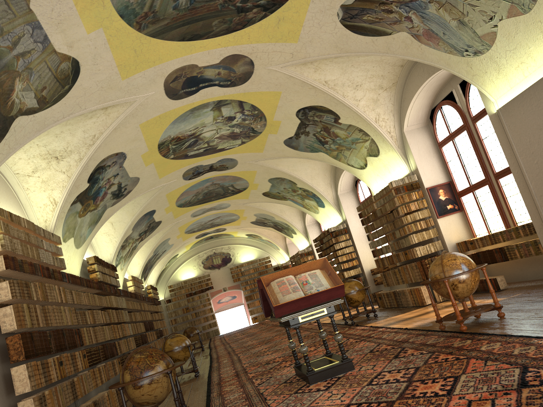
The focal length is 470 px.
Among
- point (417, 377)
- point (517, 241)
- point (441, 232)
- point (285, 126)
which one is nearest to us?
point (417, 377)

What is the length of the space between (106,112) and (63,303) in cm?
492

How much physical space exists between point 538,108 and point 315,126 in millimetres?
7866

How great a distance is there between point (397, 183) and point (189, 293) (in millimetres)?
26807

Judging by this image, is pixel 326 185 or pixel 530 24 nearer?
pixel 530 24

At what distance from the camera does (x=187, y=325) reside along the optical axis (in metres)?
36.5

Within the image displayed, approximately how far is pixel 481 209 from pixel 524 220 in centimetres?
167

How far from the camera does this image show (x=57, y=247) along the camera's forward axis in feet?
40.2

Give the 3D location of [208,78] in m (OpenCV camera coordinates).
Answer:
(-1.66, -3.54, 12.41)

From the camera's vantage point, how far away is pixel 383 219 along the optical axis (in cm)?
1567

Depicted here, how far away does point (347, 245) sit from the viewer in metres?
21.9

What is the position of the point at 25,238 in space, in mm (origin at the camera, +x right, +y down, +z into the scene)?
(-5260, 553, 10062)

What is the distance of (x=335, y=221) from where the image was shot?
23576 mm

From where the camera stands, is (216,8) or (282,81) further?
(282,81)

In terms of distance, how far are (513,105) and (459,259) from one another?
12.1 feet

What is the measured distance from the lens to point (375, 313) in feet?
49.1

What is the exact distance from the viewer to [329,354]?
9.01m

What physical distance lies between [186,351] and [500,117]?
34.5ft

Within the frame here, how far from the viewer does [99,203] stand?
15521mm

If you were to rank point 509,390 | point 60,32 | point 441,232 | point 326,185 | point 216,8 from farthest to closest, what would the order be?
point 326,185
point 441,232
point 216,8
point 60,32
point 509,390

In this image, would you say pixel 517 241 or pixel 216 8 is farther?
pixel 517 241

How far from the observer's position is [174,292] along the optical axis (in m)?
36.9

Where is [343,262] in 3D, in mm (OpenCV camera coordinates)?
(3699, 2514, 24025)
